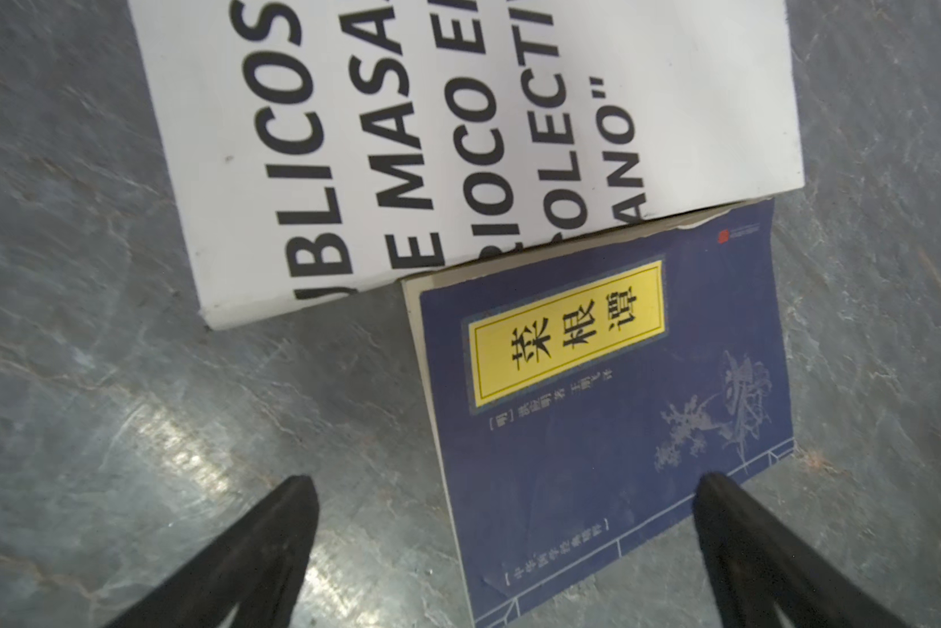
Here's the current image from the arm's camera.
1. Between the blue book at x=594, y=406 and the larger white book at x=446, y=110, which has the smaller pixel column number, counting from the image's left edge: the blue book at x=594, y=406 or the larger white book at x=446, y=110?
The larger white book.
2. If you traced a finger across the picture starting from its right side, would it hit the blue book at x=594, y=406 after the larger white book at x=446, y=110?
No.
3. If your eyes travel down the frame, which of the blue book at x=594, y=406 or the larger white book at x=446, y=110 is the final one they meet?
The blue book.
